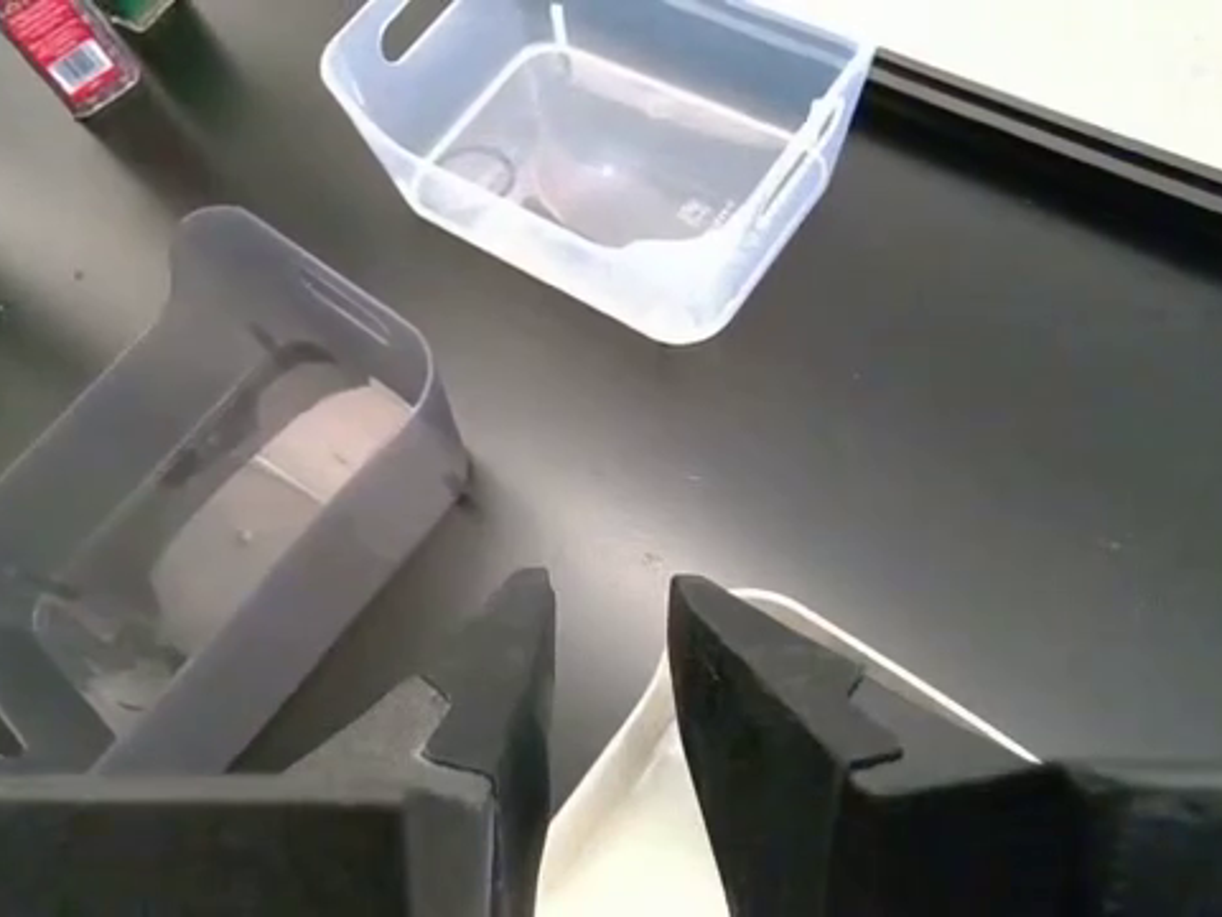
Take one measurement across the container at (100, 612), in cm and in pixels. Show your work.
True span ≈ 14.2 cm
Edges: (59, 418), (307, 674)
Span in the image = sqrt((307 - 59)^2 + (674 - 418)^2) = 356 px
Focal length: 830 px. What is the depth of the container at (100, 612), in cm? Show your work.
Distance from the camera = focal length * true span / span in the image = 830 * 14.2 / 356 = 33.1 cm
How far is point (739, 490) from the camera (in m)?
0.33
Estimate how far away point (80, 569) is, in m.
0.37
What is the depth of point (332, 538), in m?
0.28
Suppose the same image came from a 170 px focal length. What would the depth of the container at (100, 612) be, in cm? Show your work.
Distance from the camera = focal length * true span / span in the image = 170 * 14.2 / 356 = 6.8 cm
